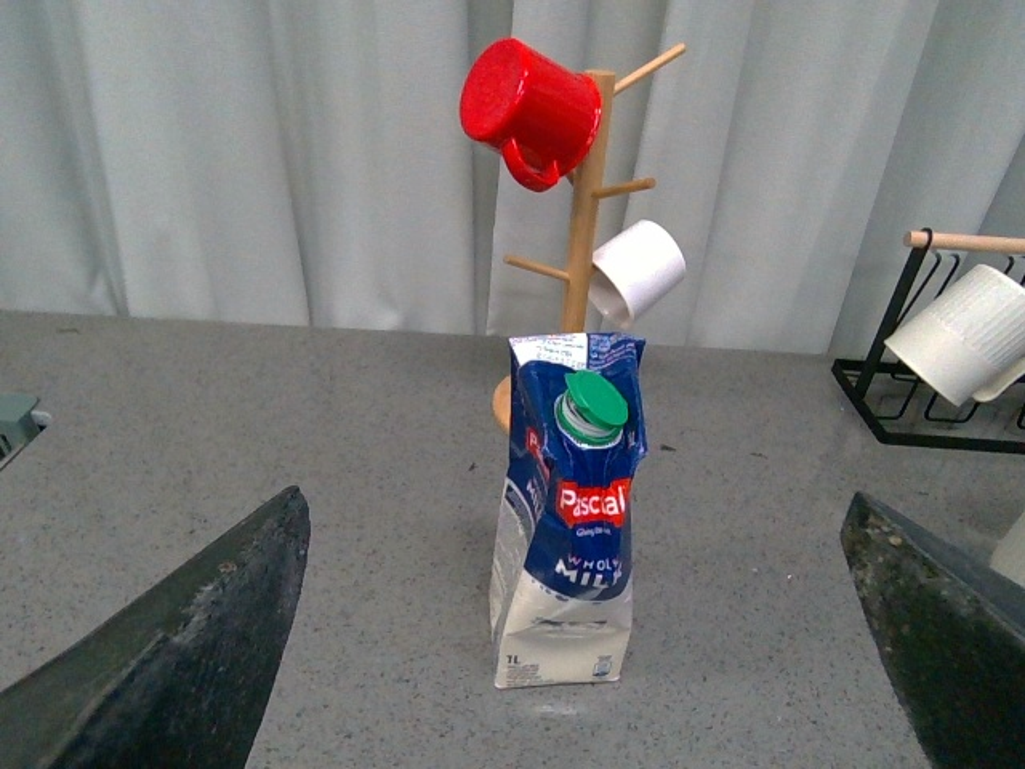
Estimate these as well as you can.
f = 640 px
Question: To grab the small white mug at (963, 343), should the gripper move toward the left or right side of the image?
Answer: right

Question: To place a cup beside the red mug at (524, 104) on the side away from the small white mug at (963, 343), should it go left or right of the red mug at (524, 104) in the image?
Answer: left

